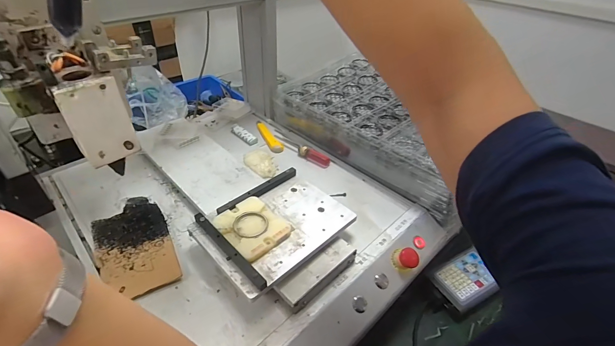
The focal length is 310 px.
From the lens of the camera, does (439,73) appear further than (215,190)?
No

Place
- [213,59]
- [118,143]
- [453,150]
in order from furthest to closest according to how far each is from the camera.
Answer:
[213,59], [118,143], [453,150]

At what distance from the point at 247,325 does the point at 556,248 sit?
31.3 cm

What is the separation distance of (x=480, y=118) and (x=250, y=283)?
29.1cm

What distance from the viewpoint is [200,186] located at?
52.3 centimetres

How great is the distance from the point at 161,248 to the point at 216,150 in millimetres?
233

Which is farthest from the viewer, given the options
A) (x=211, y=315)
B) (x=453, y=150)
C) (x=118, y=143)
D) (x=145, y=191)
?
(x=145, y=191)

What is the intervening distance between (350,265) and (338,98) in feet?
1.300

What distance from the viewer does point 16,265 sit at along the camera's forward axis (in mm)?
123

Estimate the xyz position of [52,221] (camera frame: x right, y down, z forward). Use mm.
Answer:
(-413, 79, 487)

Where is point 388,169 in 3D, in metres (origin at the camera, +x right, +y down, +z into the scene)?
(0.143, -0.006, 0.569)

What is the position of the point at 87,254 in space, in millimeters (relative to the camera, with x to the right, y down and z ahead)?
(-316, 117, 434)

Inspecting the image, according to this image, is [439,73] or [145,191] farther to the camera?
[145,191]

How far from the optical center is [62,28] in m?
0.273

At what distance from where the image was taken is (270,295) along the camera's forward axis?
1.311 ft

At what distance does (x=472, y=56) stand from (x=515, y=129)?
2.45 inches

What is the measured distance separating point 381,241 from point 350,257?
73 millimetres

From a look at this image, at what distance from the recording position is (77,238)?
455mm

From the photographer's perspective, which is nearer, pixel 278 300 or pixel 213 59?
pixel 278 300

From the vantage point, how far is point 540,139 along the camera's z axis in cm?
20.7

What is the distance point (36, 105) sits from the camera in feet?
0.997

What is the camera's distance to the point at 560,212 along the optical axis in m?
0.190

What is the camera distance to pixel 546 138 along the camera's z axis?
0.673 ft
